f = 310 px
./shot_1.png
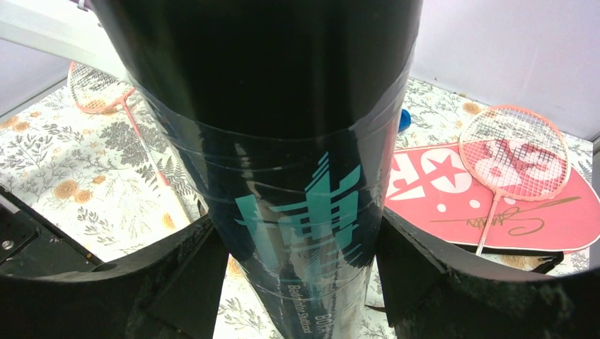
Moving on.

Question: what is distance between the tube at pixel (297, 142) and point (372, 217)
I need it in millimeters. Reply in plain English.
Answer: My estimate is 48 mm.

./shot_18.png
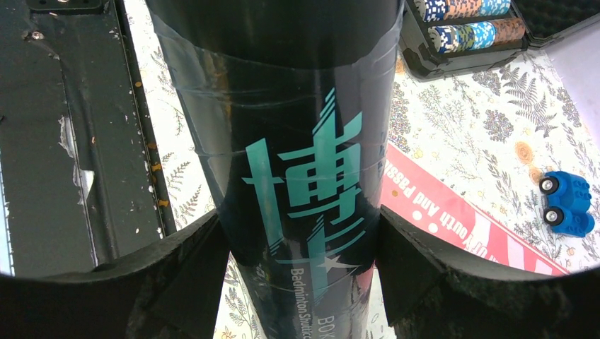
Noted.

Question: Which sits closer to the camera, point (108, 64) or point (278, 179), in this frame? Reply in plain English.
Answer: point (278, 179)

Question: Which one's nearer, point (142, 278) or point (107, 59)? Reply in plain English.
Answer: Point (142, 278) is the nearer one.

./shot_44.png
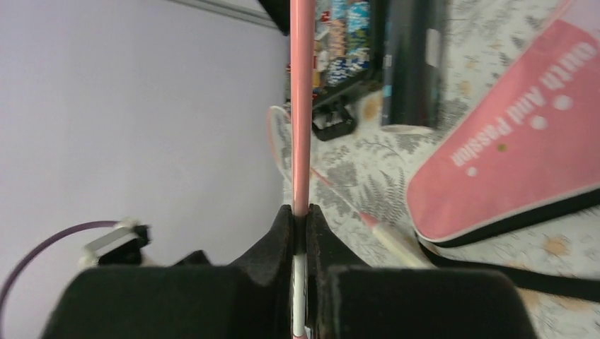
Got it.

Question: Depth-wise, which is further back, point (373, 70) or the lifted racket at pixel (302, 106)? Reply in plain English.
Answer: It's point (373, 70).

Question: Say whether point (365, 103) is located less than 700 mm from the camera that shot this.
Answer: yes

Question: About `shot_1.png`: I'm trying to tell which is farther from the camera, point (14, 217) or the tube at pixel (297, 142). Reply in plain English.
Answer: That's point (14, 217).

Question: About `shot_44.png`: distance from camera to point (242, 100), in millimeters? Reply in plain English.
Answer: Approximately 914 mm.

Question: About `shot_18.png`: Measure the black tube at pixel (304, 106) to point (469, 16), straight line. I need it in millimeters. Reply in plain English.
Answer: Around 500 mm, point to point.

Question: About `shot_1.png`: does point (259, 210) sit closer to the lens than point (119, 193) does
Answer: yes

